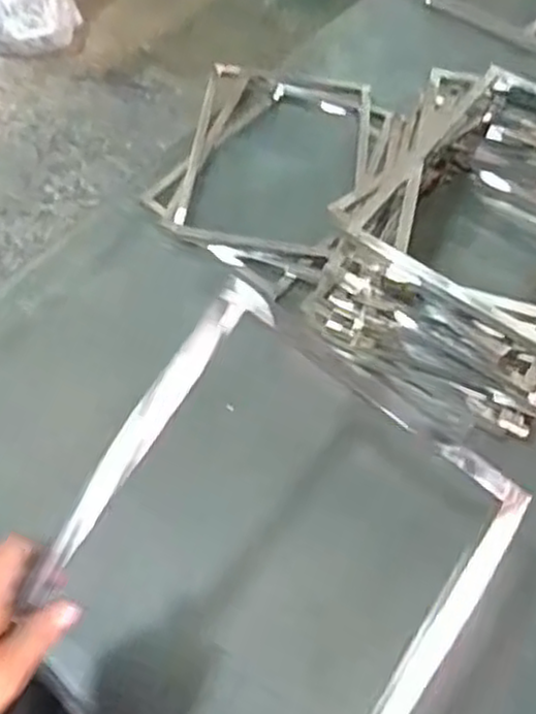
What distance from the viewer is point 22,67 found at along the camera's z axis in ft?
4.729

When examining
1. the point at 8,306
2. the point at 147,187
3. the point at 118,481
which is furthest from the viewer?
the point at 147,187

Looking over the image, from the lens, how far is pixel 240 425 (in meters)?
0.910

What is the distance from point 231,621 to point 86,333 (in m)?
0.388

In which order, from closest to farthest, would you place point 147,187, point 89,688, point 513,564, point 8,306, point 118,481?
1. point 118,481
2. point 89,688
3. point 513,564
4. point 8,306
5. point 147,187

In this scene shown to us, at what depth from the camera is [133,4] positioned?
5.254ft

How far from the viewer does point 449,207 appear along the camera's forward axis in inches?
41.94

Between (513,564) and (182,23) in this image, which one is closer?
(513,564)

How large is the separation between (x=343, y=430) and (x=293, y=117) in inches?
20.45

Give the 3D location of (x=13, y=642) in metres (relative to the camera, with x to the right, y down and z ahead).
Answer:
(-0.148, 0.164, 0.441)

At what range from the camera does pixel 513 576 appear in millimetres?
857

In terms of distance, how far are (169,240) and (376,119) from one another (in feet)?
1.230

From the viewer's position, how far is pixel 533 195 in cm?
109.1

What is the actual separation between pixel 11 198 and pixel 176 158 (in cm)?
37.2

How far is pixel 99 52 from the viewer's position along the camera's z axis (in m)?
1.486

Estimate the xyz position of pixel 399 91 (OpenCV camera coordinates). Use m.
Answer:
(0.228, -0.469, 1.312)

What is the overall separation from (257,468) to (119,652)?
0.806 ft

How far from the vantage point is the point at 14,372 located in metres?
0.917

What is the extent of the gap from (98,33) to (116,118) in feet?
0.846

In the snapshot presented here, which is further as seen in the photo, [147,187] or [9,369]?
[147,187]

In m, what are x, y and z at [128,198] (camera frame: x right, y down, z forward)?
(-0.202, -0.229, 1.050)

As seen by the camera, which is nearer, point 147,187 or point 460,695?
point 460,695

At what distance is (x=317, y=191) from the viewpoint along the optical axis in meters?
1.067
